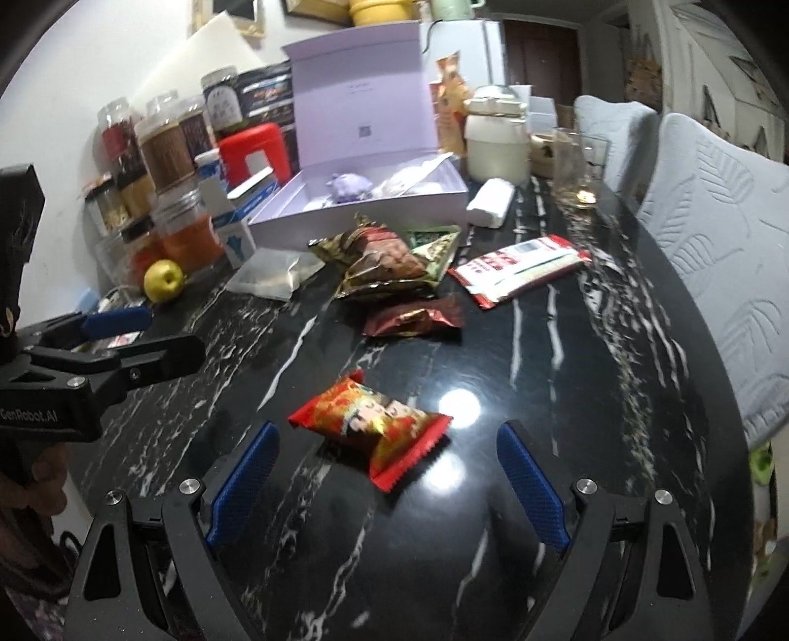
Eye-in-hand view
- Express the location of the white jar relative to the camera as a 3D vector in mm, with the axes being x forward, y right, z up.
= (349, 152, 271)
